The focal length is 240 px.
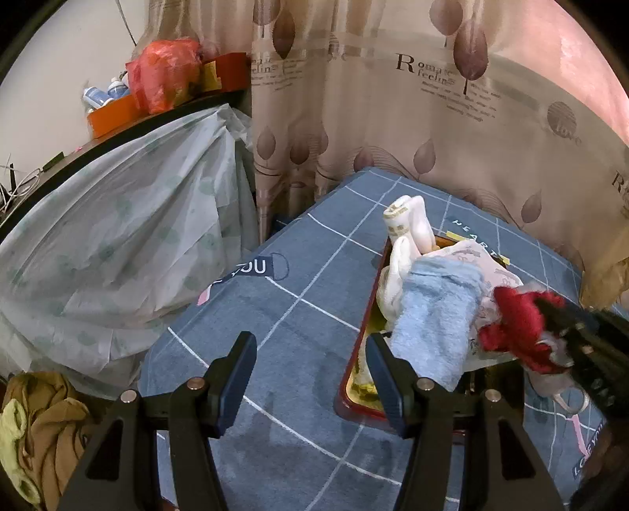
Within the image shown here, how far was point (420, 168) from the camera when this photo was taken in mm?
486

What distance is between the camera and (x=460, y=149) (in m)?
0.40

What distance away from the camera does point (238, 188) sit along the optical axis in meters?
0.69

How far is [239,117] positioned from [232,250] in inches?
17.37

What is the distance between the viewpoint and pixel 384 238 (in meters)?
0.36

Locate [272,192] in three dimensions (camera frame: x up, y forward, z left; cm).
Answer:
(22.6, 67.1, 11.1)

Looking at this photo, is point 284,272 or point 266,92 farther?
point 266,92

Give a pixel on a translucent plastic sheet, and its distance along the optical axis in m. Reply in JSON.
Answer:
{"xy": [118, 244], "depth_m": 0.455}

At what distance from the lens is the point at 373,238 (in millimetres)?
358

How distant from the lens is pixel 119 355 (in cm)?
49.6

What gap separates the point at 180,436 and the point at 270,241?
0.978 feet

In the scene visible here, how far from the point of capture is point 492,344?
138 millimetres

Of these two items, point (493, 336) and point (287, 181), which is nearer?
point (493, 336)

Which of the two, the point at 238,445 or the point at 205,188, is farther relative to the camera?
the point at 205,188

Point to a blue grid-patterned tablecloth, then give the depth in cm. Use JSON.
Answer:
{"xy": [299, 315], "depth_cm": 26.5}

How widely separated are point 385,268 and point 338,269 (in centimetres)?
8.1

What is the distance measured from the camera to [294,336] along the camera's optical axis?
0.808 ft

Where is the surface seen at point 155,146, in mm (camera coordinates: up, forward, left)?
(303, 441, 375)

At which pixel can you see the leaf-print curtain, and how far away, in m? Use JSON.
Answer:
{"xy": [393, 130], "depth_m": 0.462}

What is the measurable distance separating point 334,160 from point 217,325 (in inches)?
18.97
